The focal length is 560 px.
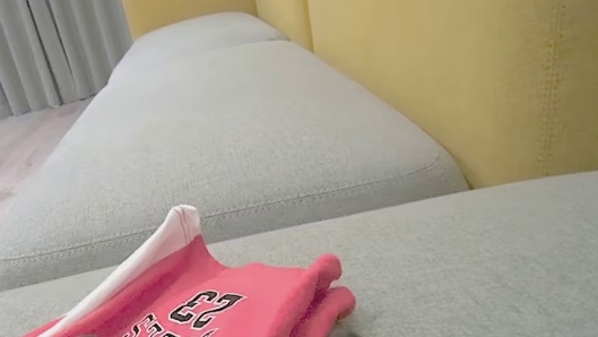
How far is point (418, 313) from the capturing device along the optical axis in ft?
0.95

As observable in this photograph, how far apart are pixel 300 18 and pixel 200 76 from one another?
1.867 feet

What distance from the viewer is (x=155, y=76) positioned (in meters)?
1.27

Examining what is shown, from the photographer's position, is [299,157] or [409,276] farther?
[299,157]

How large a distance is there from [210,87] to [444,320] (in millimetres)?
799

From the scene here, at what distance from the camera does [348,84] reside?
947 mm

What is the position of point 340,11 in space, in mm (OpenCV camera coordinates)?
(73, -291, 1202)

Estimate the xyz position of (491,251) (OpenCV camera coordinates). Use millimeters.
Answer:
(112, 50, 346)

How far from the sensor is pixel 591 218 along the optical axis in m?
0.38

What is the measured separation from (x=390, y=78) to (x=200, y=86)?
343 millimetres

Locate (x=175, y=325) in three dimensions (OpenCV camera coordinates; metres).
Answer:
(-0.062, 0.079, 0.274)

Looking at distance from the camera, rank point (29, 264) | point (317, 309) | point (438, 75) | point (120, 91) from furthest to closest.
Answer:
1. point (120, 91)
2. point (438, 75)
3. point (29, 264)
4. point (317, 309)

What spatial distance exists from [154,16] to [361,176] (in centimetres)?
231.6

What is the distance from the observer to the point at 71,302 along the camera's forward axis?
352mm

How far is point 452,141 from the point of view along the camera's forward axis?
2.318 ft

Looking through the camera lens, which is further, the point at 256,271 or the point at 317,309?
the point at 256,271

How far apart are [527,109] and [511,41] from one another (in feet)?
0.21

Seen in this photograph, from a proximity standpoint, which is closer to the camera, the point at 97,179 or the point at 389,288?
the point at 389,288

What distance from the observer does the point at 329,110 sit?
0.79 meters

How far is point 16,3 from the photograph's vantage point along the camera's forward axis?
327.2 cm

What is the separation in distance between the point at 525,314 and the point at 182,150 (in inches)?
19.56

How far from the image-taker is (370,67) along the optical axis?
3.364 ft

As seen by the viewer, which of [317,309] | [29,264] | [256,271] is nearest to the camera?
[317,309]
